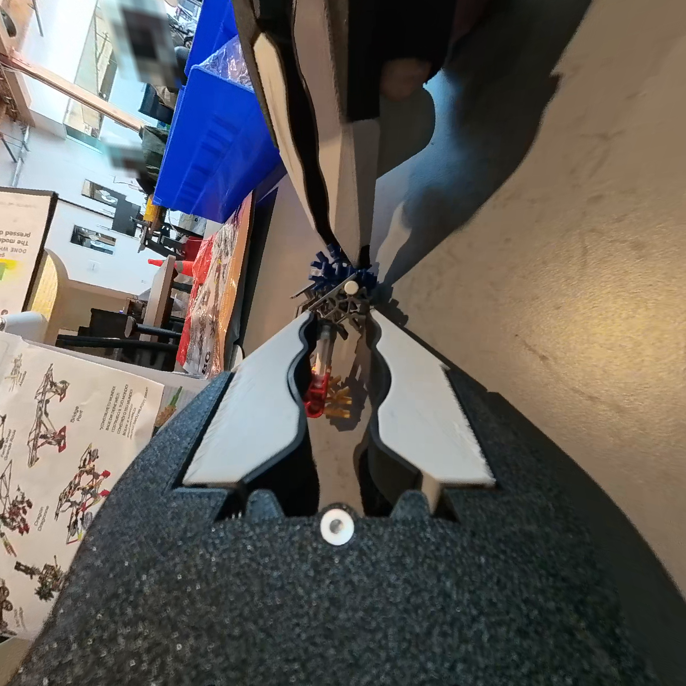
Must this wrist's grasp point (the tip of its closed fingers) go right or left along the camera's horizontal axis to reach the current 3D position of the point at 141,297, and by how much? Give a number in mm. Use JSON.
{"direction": "left", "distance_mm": 2428}

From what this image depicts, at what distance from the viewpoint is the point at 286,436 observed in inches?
2.83

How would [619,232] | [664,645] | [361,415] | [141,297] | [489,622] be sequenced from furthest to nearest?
[141,297], [361,415], [619,232], [664,645], [489,622]

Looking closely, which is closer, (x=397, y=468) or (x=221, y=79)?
(x=397, y=468)

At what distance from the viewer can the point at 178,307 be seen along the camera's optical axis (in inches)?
155.89

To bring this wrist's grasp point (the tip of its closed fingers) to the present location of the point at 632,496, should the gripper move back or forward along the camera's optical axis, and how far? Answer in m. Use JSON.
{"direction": "back", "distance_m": 0.076}

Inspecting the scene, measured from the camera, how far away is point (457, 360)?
0.121 metres

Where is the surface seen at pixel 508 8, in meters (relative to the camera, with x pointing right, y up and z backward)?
(0.077, 0.156, -0.134)

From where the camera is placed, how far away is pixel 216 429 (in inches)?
2.91

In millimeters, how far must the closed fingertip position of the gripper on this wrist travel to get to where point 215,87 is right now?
247

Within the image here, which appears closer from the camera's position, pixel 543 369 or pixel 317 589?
pixel 317 589

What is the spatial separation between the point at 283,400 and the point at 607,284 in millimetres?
104

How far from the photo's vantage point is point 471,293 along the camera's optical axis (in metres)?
0.122

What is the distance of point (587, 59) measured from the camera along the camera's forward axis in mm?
104

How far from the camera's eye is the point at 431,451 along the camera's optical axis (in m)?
0.069

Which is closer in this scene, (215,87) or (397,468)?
(397,468)

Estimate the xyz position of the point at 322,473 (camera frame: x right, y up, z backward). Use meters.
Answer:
(-0.012, -0.078, -0.173)

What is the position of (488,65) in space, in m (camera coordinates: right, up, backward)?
(0.069, 0.131, -0.136)

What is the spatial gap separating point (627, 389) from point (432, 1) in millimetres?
138

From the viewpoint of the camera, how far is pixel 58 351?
0.181 m

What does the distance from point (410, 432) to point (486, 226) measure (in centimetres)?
9.7

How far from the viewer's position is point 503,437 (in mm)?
72

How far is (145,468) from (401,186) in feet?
0.578

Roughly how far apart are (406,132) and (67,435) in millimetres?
246

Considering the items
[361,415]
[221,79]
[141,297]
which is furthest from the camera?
[141,297]

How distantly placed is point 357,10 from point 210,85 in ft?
0.762

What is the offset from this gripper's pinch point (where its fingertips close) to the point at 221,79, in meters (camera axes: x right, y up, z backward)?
(-0.100, 0.201, -0.084)
